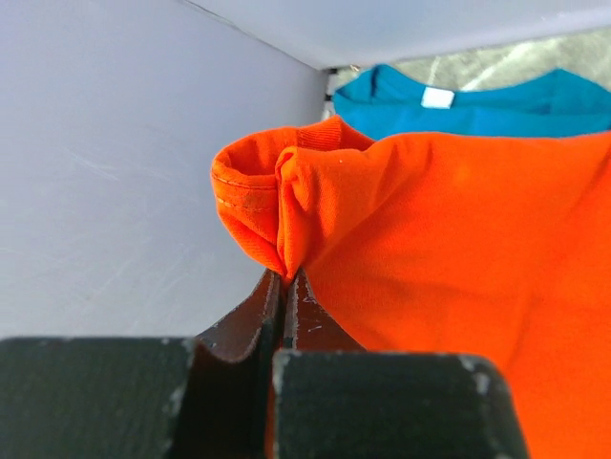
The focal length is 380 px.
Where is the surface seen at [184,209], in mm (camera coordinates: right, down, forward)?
(-119, -22, 372)

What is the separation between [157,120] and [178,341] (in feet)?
1.141

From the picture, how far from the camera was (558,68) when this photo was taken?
0.742 ft

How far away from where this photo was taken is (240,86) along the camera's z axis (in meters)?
0.381

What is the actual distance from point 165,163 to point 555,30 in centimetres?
32.1

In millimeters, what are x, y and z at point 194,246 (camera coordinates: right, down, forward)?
(-113, 15, 385)

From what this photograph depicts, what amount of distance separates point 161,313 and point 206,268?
0.208 feet

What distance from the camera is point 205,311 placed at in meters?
0.409

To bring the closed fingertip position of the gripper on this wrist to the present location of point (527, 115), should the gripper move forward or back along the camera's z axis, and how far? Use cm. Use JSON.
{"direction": "forward", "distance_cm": 7.4}

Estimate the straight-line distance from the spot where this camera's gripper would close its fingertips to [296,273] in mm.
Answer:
14

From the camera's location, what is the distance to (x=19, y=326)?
12.07 inches

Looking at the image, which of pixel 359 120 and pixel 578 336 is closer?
pixel 578 336

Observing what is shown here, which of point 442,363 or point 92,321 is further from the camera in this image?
point 92,321

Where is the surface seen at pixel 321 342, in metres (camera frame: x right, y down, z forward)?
(0.004, 0.024, 0.080)

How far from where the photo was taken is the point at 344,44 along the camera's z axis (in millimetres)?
348

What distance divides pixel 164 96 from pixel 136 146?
0.174 ft

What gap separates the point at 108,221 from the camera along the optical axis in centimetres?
33.2

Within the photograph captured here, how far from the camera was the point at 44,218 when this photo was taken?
302 mm

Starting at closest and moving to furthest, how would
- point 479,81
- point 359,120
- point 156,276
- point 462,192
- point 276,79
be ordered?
point 462,192
point 479,81
point 359,120
point 156,276
point 276,79

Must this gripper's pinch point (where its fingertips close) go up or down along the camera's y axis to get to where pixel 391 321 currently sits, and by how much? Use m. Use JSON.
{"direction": "down", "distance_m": 0.021}

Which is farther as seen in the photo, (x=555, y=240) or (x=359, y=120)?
(x=359, y=120)

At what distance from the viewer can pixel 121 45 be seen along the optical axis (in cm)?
31.0

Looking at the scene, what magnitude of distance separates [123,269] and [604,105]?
0.379m

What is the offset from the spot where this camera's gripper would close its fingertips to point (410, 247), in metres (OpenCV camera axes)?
(0.052, -0.011, 0.012)

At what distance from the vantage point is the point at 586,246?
16.4cm

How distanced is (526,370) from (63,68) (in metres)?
0.368

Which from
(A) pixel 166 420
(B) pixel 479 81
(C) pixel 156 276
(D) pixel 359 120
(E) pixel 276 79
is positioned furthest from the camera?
(E) pixel 276 79
